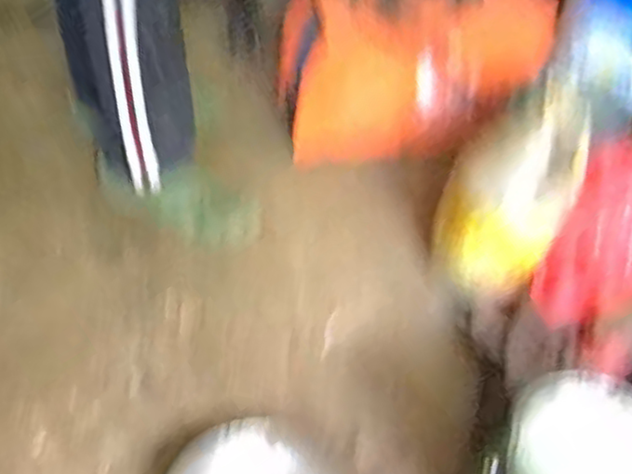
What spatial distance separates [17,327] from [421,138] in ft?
2.452

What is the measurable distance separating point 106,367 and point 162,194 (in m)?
0.313

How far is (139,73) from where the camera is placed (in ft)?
3.389

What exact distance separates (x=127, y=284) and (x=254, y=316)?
200mm

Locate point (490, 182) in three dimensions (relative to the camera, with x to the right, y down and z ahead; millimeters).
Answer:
(227, -66, 1027)

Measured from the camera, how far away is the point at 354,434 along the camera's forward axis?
89.7cm

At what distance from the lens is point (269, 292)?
106.5 centimetres

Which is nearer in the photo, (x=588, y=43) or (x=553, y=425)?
(x=553, y=425)

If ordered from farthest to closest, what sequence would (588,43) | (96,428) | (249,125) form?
(249,125), (588,43), (96,428)

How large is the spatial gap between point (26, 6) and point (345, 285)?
1096 millimetres

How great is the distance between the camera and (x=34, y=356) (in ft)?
3.055

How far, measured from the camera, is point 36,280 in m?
1.011

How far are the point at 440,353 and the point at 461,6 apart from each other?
59.9cm

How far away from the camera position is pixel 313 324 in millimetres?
1044

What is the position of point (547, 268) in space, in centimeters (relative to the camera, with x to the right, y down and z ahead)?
(32.3, 5.3, 108.9)

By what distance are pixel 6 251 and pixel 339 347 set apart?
545 millimetres

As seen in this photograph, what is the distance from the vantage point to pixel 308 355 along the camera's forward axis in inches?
39.71

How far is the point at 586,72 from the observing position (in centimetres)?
119.4

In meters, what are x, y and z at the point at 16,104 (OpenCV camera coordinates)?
(-0.754, -0.337, 1.703)

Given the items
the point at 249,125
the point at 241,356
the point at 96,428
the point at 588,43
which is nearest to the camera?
the point at 96,428

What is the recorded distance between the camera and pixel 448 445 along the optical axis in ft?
2.906

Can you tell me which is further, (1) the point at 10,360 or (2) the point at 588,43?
(2) the point at 588,43

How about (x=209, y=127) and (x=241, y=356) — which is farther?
(x=209, y=127)
